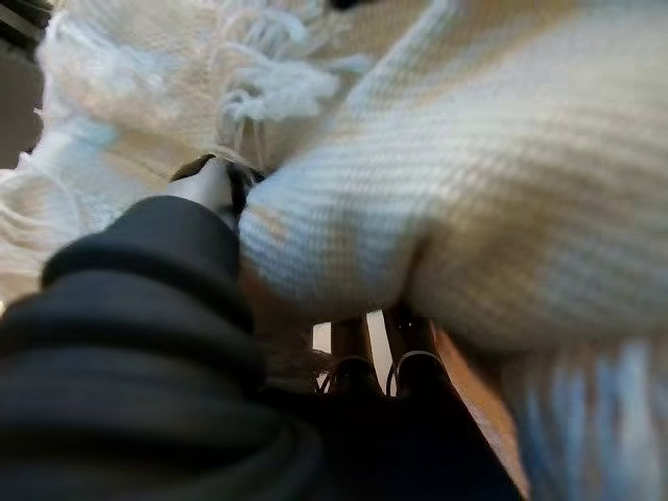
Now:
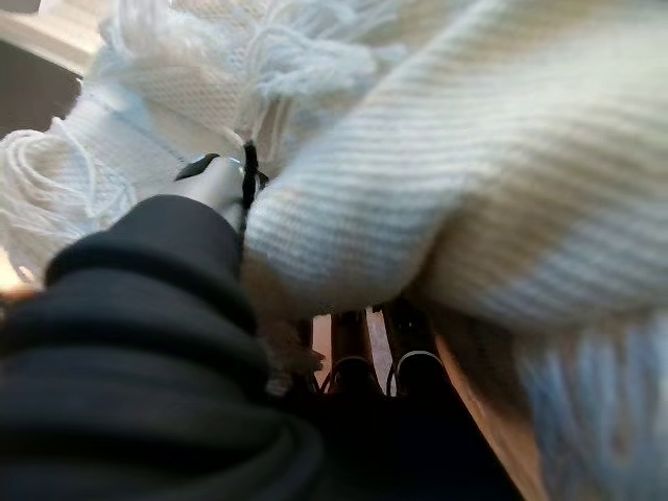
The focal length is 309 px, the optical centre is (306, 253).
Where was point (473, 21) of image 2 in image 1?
moved
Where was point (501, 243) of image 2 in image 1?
moved
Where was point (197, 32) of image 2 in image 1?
out of view
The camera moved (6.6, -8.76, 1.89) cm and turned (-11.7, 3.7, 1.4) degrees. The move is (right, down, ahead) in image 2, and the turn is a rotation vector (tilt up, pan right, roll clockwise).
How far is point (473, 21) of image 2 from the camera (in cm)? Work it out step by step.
In image 1: it moved, so can't triangulate
Depth ≈ 6.8 cm
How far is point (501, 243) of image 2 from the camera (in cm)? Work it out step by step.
In image 1: it moved, so can't triangulate
Depth ≈ 6.2 cm
